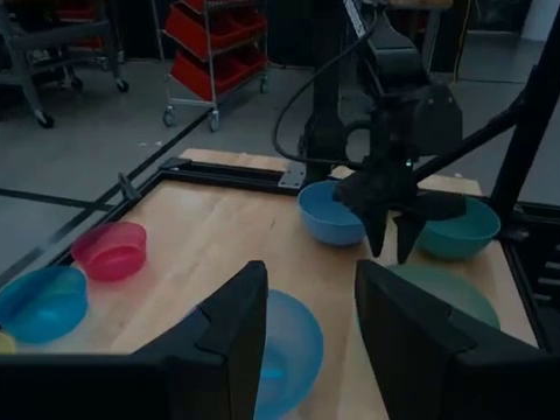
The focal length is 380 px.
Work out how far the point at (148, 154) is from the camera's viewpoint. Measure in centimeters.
282.2 cm

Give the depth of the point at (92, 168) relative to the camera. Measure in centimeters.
261.5 cm

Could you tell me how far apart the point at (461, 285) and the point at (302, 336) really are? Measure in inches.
10.4 in

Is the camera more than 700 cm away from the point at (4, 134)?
nope

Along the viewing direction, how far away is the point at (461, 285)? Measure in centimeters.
56.4 cm

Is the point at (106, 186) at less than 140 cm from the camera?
nope

